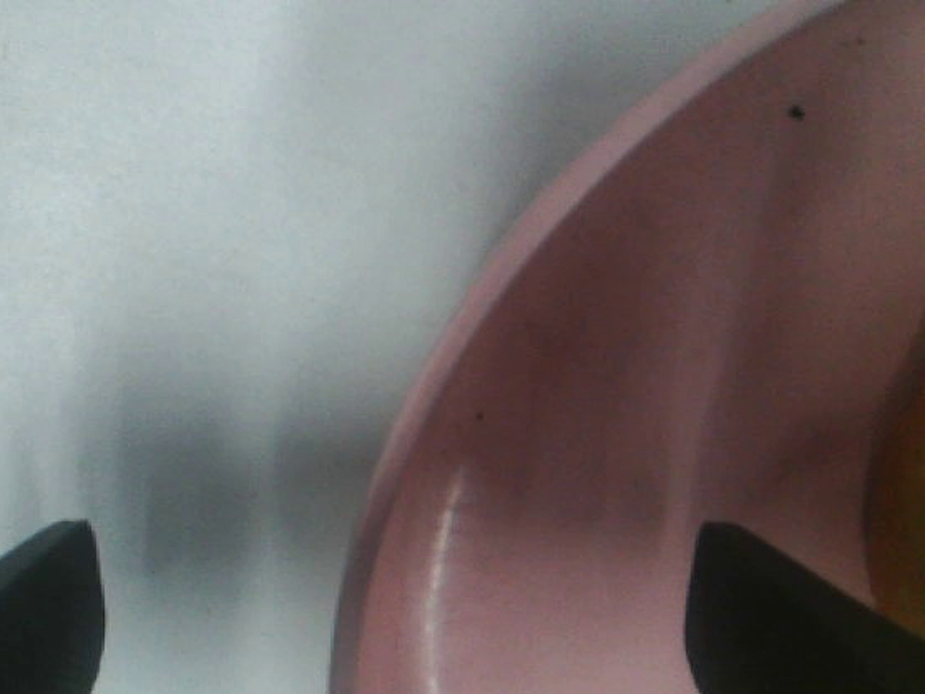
### How far do the arm's fingertips sit from the burger at <907, 500>?
7.7 centimeters

### In a straight line, how far is the pink plate at <610, 500> from the fingertips?
3.9 centimeters

